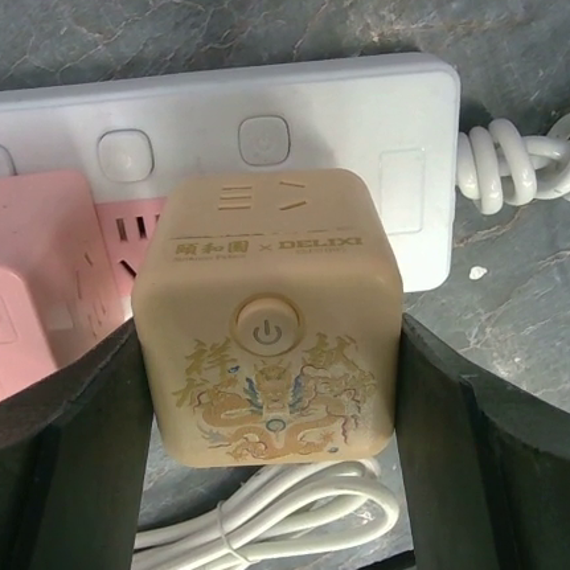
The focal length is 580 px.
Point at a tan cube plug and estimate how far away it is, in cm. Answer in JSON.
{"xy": [267, 286], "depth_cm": 11.6}
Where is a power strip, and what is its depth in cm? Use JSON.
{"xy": [357, 114], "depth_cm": 17.2}
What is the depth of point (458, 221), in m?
0.22
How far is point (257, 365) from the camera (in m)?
0.12
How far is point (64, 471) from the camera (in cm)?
7.9
